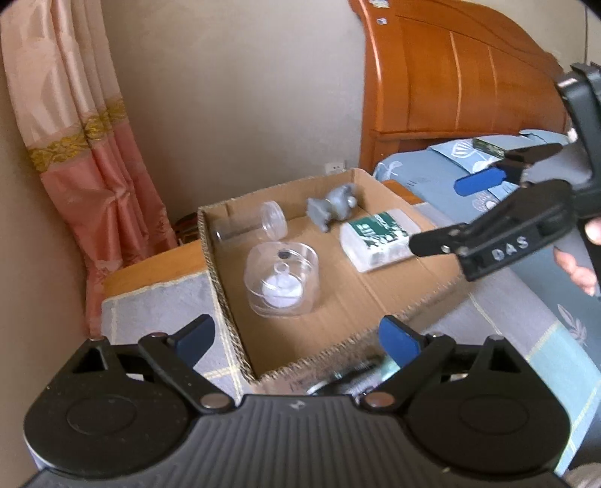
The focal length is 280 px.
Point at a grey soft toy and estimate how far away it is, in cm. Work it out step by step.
Pixel: (339, 204)
Edge pixels: (310, 218), (356, 200)
Size in the image = √((356 - 310)² + (218 - 200)²) = 49 px
Physical size ≈ 7.1 cm
Depth = focal length × physical size / size in the image = 280 × 7.1 / 49 = 40.6 cm
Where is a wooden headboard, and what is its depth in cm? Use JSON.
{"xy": [451, 68], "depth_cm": 70.9}
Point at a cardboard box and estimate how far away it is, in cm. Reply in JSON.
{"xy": [284, 354], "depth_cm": 26.4}
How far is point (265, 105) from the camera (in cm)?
79.3
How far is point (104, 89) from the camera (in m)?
0.41
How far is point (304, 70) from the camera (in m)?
0.75
